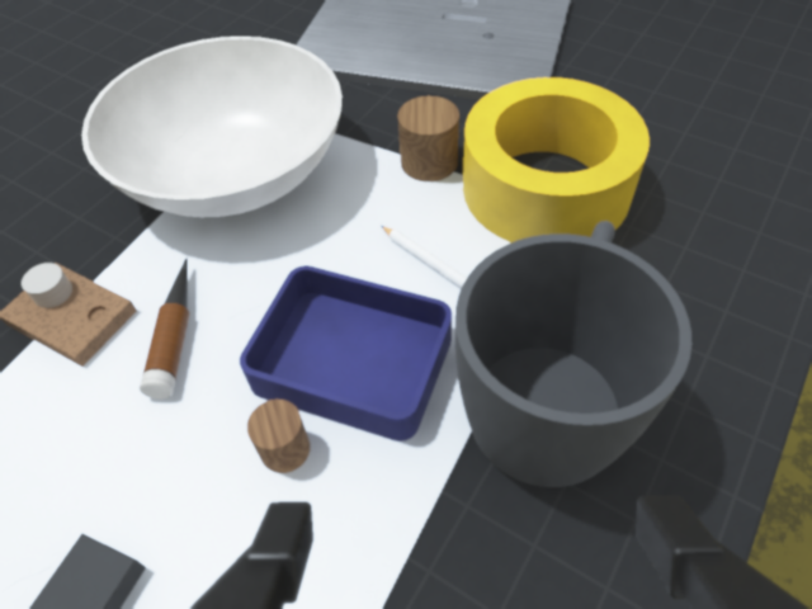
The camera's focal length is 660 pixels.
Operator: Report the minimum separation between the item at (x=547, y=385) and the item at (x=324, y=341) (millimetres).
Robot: 16
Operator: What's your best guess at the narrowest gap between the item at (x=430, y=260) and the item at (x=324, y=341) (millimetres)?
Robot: 27
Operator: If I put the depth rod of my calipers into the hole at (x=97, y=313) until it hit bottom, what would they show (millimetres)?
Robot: 3
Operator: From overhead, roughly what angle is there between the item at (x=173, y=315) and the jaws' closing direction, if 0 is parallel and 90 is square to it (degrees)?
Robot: 89
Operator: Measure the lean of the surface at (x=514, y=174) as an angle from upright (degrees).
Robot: 90
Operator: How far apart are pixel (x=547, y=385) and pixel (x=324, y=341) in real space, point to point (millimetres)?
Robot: 127
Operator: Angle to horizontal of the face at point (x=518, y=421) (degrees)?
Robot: 89
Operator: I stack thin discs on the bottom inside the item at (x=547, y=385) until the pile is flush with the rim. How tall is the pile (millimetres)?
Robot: 79
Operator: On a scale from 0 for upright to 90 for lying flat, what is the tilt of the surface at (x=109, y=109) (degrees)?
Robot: 19
